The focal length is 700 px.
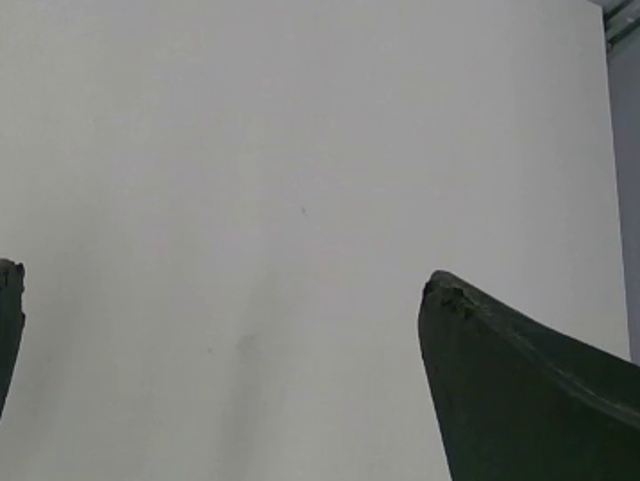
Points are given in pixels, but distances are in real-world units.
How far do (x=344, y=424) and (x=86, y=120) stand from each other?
0.720ft

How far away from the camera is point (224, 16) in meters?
0.449

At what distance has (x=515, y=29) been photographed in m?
0.569

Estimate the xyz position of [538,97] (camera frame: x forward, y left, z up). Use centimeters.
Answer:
(55.0, -16.5, 10.9)

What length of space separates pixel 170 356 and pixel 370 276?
13.3 centimetres

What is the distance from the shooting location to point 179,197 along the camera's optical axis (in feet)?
1.277

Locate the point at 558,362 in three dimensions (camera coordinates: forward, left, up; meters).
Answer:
(0.098, -0.031, -0.016)

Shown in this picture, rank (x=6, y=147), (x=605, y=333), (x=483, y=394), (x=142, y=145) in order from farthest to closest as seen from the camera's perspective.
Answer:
(x=605, y=333) → (x=142, y=145) → (x=6, y=147) → (x=483, y=394)

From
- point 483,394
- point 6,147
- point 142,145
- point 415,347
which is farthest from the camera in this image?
point 415,347

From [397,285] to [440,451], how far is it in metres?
0.096

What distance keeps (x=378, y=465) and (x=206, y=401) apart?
100mm

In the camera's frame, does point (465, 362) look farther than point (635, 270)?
No

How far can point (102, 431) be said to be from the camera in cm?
32.9

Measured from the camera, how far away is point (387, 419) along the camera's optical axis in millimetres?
398

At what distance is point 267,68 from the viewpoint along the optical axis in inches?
17.65

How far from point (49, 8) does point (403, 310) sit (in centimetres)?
27.8

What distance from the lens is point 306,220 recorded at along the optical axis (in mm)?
420

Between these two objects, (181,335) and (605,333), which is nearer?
(181,335)

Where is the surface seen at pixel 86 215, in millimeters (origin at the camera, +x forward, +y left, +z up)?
(362, 125, 13)

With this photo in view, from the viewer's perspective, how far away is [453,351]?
13.0 centimetres

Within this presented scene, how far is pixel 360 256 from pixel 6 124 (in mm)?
217

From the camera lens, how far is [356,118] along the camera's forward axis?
0.465 metres

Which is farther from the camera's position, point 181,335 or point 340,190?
point 340,190
